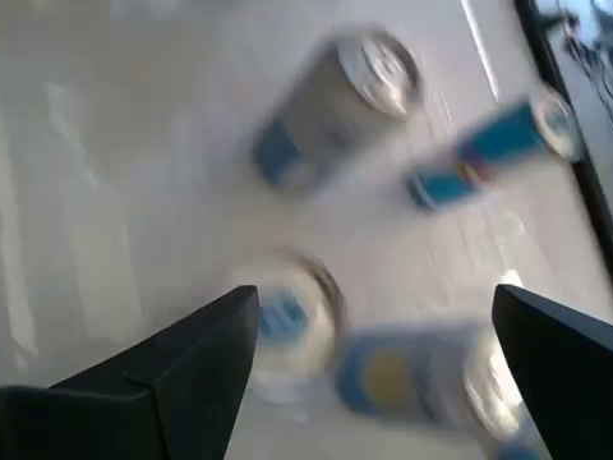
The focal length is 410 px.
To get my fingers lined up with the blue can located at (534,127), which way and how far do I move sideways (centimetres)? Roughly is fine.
12 cm right
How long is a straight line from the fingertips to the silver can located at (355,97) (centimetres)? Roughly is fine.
13 cm
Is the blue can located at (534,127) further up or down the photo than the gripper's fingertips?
up
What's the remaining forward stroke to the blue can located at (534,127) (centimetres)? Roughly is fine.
18 cm
